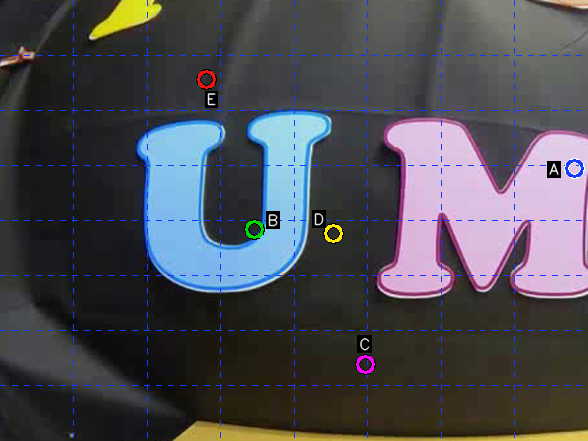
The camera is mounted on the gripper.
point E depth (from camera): 73.7 cm
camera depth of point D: 65.9 cm
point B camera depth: 68.5 cm
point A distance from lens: 55.6 cm
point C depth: 65.8 cm
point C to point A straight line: 50.4 cm
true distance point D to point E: 41.9 cm
